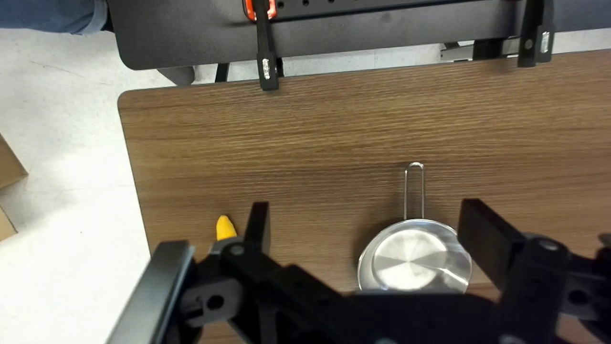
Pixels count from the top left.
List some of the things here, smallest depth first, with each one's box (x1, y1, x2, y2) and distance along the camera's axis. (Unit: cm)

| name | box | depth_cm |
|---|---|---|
| black clamp | [517, 0, 555, 67] | 31.4 |
| black clamp | [250, 0, 279, 91] | 33.2 |
| yellow object | [216, 215, 237, 241] | 41.1 |
| silver metal pan | [358, 162, 472, 293] | 42.6 |

